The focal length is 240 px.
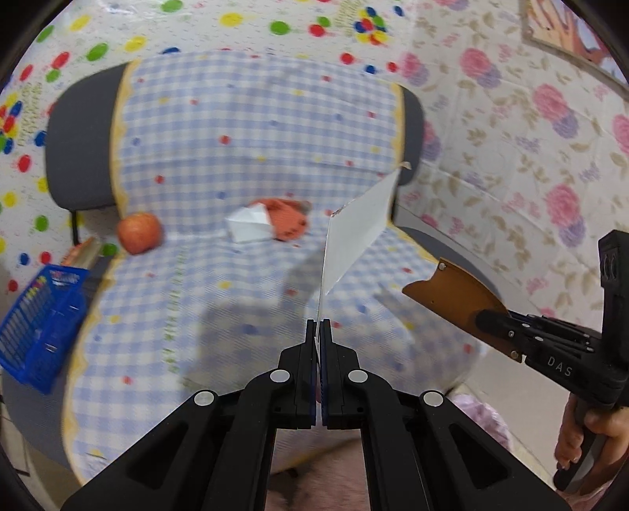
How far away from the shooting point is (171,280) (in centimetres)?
28.8

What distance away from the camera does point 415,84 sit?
593 mm

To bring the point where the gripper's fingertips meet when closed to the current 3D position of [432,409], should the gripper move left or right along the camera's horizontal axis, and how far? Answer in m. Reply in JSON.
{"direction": "right", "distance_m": 0.035}

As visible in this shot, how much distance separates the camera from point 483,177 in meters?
0.532

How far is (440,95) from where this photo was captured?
541 millimetres

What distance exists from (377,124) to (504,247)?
47.4 cm

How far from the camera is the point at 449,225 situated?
0.671 meters

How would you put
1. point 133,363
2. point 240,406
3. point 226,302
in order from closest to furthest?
point 240,406, point 133,363, point 226,302

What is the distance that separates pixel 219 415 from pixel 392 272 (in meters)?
0.356

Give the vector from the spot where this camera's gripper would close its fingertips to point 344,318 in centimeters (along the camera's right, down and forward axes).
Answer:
(3.2, 2.5, 14.5)

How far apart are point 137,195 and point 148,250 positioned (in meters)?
0.101

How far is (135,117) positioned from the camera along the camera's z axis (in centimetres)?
25.7

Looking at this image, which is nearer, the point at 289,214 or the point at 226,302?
the point at 226,302

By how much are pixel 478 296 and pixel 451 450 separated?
16.4 cm

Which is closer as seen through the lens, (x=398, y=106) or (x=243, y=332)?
(x=243, y=332)

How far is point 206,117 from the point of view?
308 mm

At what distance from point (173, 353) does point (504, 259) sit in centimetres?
75.9

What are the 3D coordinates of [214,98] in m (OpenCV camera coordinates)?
(-0.168, -0.277, 0.299)

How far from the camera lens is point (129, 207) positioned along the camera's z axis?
329 mm

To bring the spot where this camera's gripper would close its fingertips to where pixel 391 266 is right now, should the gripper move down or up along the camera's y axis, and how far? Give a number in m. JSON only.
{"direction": "up", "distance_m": 0.036}

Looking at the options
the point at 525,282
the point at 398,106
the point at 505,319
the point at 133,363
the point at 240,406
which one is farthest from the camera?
the point at 525,282

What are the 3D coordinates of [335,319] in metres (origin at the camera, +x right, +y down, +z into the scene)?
(0.021, 0.059, 0.272)

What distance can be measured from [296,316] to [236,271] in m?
0.112

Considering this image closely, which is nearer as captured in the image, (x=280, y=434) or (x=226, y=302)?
(x=280, y=434)

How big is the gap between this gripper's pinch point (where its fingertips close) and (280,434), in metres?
0.112

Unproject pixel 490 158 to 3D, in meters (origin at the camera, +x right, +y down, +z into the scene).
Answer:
(0.481, -0.301, 0.496)

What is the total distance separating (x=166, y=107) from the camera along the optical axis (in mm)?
273
